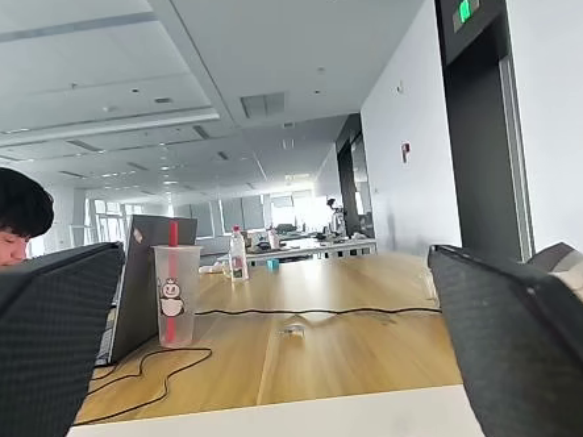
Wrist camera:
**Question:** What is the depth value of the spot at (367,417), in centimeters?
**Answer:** 35.5 centimeters

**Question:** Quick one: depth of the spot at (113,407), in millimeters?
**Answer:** 449 millimeters

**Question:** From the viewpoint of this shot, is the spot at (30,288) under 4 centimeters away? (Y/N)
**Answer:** N

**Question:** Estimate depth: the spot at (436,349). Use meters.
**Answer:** 0.525 meters

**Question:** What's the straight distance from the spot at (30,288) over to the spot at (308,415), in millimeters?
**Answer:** 358 millimeters

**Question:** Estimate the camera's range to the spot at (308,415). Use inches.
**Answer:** 14.6 inches

